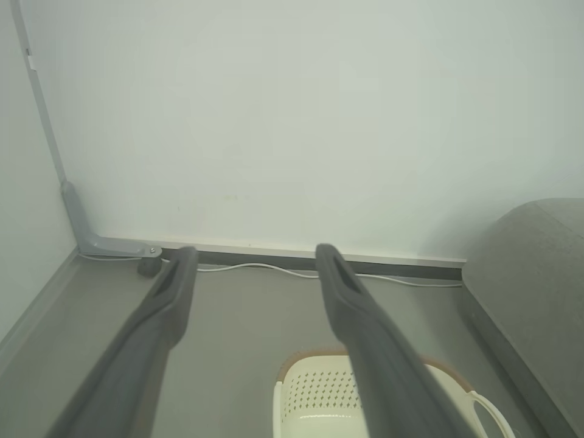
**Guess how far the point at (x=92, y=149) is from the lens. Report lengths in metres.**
0.636 metres

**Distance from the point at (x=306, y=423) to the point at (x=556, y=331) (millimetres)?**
441 millimetres

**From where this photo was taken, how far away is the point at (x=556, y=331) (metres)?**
0.497 metres

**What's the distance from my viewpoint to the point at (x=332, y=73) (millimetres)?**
598 millimetres

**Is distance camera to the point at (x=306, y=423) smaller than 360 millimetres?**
no

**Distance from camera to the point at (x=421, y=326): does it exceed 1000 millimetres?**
no

